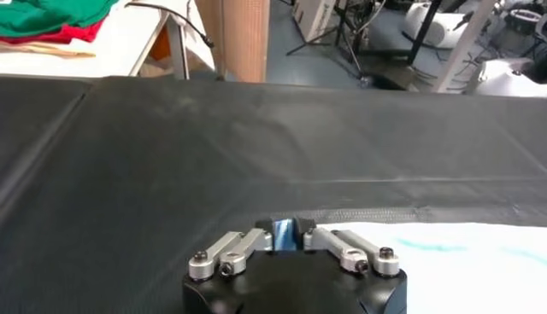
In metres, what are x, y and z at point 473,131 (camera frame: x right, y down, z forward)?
(0.240, -0.032, 0.335)

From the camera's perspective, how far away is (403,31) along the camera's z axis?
2.724m

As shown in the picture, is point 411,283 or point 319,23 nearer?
point 411,283

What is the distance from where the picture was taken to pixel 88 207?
0.224 meters

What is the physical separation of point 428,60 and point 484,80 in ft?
2.217

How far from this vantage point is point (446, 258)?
0.216 meters

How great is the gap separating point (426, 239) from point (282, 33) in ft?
8.121

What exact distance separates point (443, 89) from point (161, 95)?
174.3 centimetres

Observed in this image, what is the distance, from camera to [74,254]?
19.8 cm

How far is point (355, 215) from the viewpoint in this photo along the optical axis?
241 millimetres

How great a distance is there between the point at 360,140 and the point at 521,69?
6.609 feet

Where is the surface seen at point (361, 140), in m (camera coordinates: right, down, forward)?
(0.096, -0.020, 0.309)

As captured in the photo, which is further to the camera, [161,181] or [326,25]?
[326,25]

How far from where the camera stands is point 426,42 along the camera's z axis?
8.101ft

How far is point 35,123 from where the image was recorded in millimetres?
284

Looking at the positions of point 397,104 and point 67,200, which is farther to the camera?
point 397,104

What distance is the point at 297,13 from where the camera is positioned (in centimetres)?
262.6

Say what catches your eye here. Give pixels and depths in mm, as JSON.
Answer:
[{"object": "shirt", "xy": [461, 256], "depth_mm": 218}]
